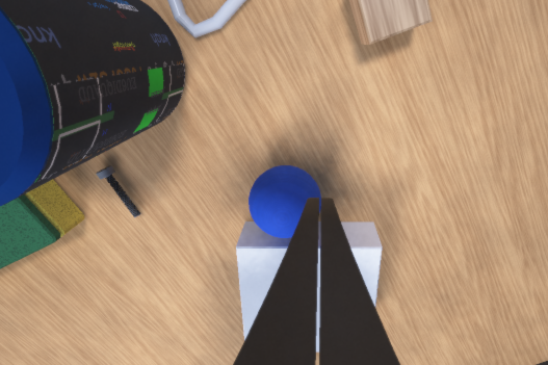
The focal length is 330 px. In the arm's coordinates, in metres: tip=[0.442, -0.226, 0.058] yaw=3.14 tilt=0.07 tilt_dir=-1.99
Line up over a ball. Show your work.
Ball: pixel (281, 199)
Where the gripper would land: (317, 144)
Error right in the picture ≈ -0.020 m
Error up in the picture ≈ -0.018 m
Picture right, in the arm's axes = (cos(yaw), sin(yaw)) = (cos(3.14), sin(3.14)) = (-1.000, 0.002)
Picture up, in the arm's axes = (-sin(yaw), cos(yaw)) = (-0.002, -1.000)
Move = error right · picture right + error up · picture up = -0.020 · (-1.000, 0.002) + (-0.018) · (-0.002, -1.000) = (0.020, 0.018) m
Target = tip + move = (0.442, -0.226) + (0.020, 0.018) = (0.462, -0.208) m
Length of the move = √(0.020² + 0.018²) = 0.027 m
Lined up before moving (within 0.02 m)? 0.027 ≥ 0.02, so no
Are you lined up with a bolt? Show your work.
Bolt: pixel (118, 189)
Where the gripper would land: (317, 144)
Error right in the picture ≈ -0.125 m
Error up in the picture ≈ -0.028 m
Picture right, in the arm's axes = (cos(yaw), sin(yaw)) = (cos(3.14), sin(3.14)) = (-1.000, 0.002)
Picture up, in the arm's axes = (-sin(yaw), cos(yaw)) = (-0.002, -1.000)
Move = error right · picture right + error up · picture up = -0.125 · (-1.000, 0.002) + (-0.028) · (-0.002, -1.000) = (0.125, 0.028) m
Target = tip + move = (0.442, -0.226) + (0.125, 0.028) = (0.567, -0.198) m
Length of the move = √(0.125² + 0.028²) = 0.128 m
Lined up (within 0.02 m)? 0.128 ≥ 0.02, so no
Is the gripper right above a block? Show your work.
Block: pixel (388, 12)
Where the gripper would land: (317, 144)
Error right in the picture ≈ 0.031 m
Error up in the picture ≈ 0.071 m
Picture right, in the arm's axes = (cos(yaw), sin(yaw)) = (cos(3.14), sin(3.14)) = (-1.000, 0.002)
Picture up, in the arm's axes = (-sin(yaw), cos(yaw)) = (-0.002, -1.000)
Move = error right · picture right + error up · picture up = 0.031 · (-1.000, 0.002) + 0.071 · (-0.002, -1.000) = (-0.031, -0.071) m
Target = tip + move = (0.442, -0.226) + (-0.031, -0.071) = (0.411, -0.297) m
Length of the move = √((-0.031)² + (-0.071)²) = 0.077 m
Lined up (within 0.02 m)? 0.077 ≥ 0.02, so no
